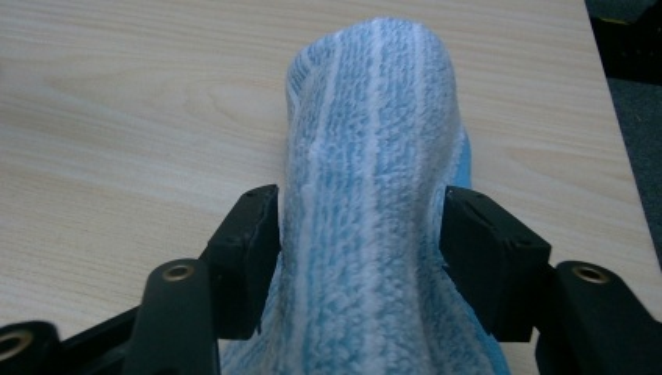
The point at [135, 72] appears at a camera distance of 0.191 m.
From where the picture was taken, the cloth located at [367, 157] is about 0.088 m away.
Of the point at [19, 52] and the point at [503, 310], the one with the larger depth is the point at [19, 52].
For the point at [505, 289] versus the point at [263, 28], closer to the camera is the point at [505, 289].
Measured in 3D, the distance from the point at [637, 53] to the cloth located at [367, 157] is 1.661 m.
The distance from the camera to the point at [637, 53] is 1.229 m.
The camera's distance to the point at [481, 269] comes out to 0.075 m.
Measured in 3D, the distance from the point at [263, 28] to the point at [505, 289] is 0.204 m.
